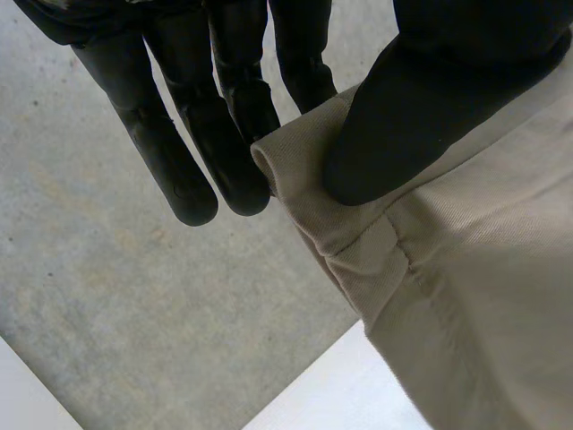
How far is the spot at pixel (50, 90) located from the spot at pixel (64, 244)?
A: 21.7 inches
B: 6.2 inches
C: 11.6 inches
D: 3.3 inches
C
For this image, determine the depth of the spot at pixel (359, 358).
A: 93.1 inches
B: 48.7 inches
C: 25.4 inches
D: 13.3 inches
C
Estimate the distance from the camera to the spot at pixel (209, 400).
A: 13.4 inches
B: 9.4 inches
C: 27.4 inches
D: 19.2 inches
C
At what distance from the camera does the spot at pixel (283, 304) appear?
A: 8.8 inches
B: 53.0 inches
C: 29.1 inches
D: 16.0 inches
C
Quick one: depth of the spot at pixel (305, 261)?
A: 19.6 inches
B: 29.7 inches
B
What depth would a depth sensor at the camera report for the spot at pixel (64, 244)?
A: 25.8 inches
B: 14.3 inches
A
What's the depth of the spot at pixel (235, 219) in this frame?
A: 13.5 inches
B: 28.6 inches
B
Give me the depth of the spot at pixel (50, 90).
A: 26.2 inches
B: 53.3 inches
A
